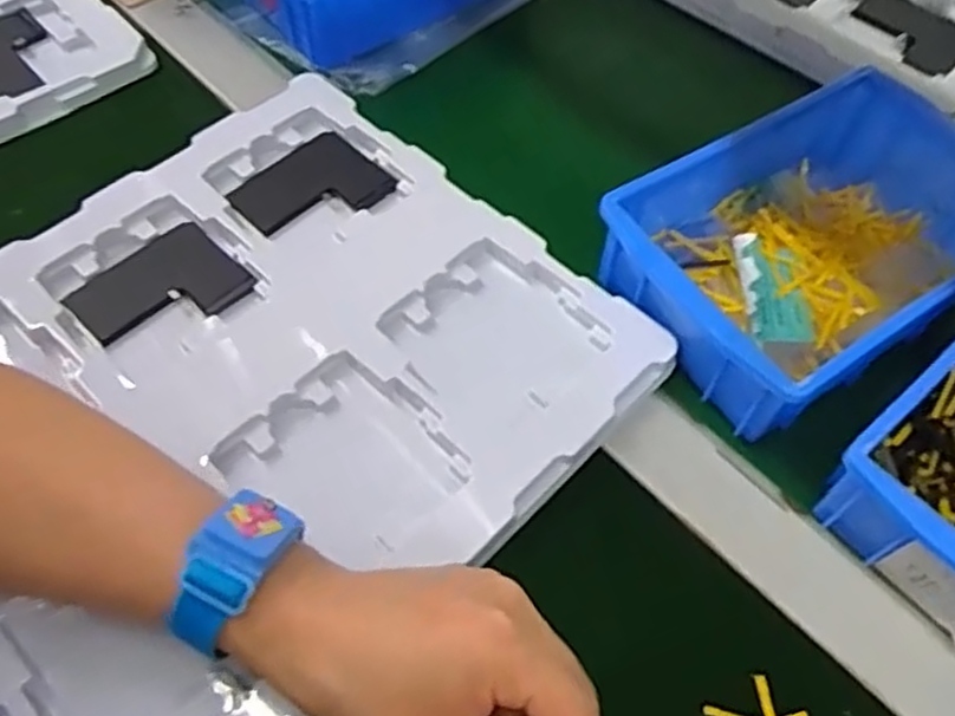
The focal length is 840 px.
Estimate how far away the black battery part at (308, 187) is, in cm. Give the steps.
Opposite edges: (226, 198), (397, 180)
Real size ≈ 9.6 cm
Size in pixels = sqrt((397 - 226)^2 + (198 - 180)^2) = 172 px
Depth = focal length * real size / size in pixels = 840 * 9.6 / 172 = 46.9 cm
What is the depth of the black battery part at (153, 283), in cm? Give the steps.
Opposite edges: (92, 334), (225, 252)
Real size ≈ 7.9 cm
Size in pixels = sqrt((225 - 92)^2 + (334 - 252)^2) = 156 px
Depth = focal length * real size / size in pixels = 840 * 7.9 / 156 = 42.5 cm
